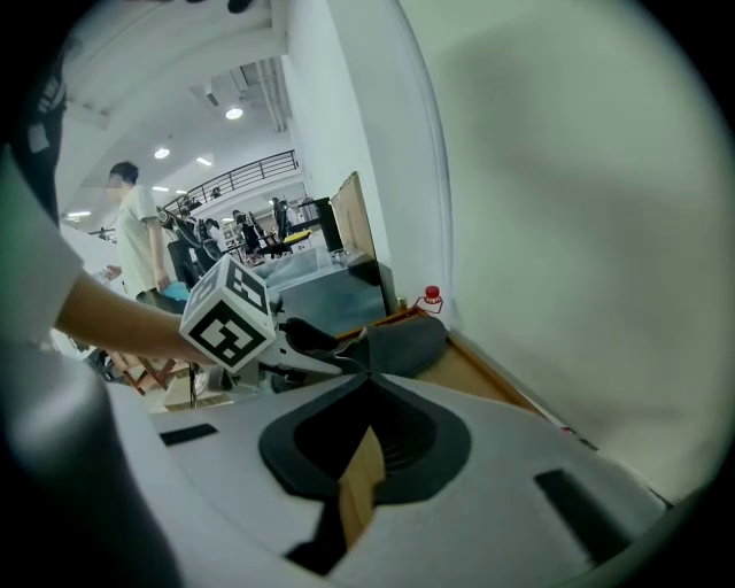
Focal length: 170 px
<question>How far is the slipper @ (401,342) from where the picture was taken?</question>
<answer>Around 0.271 m.</answer>
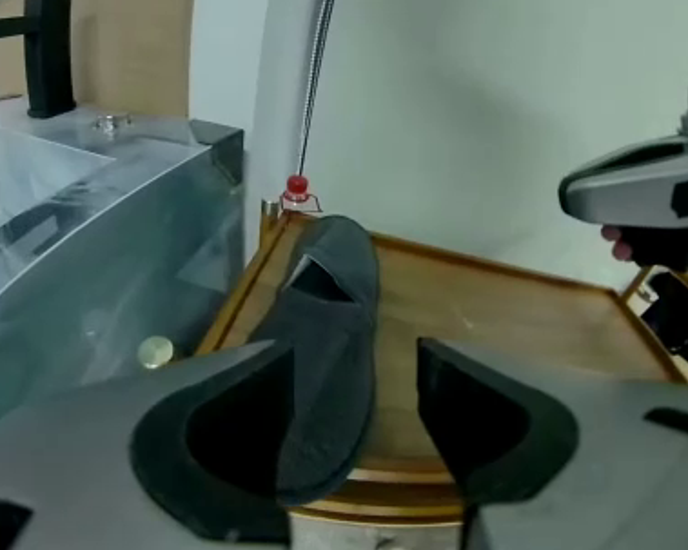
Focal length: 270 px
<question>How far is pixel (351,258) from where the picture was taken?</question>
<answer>Around 0.290 m.</answer>
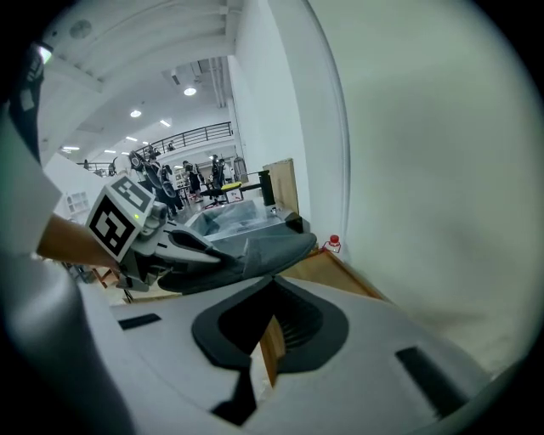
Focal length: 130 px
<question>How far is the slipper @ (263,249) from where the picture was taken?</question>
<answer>Around 0.217 m.</answer>
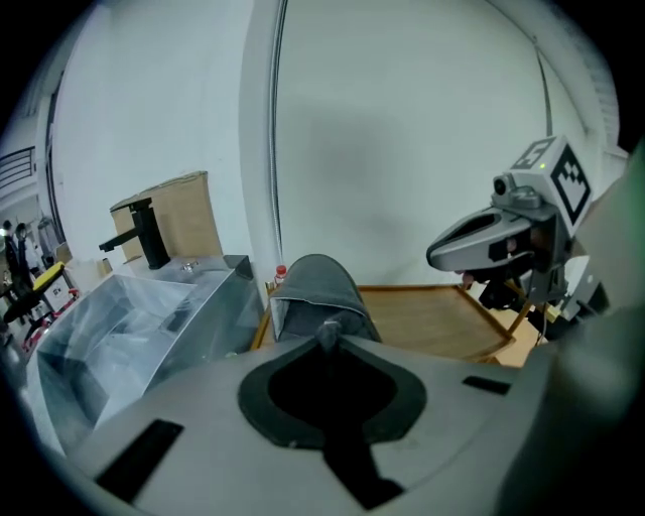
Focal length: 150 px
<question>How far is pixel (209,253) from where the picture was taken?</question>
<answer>Around 0.359 m.</answer>
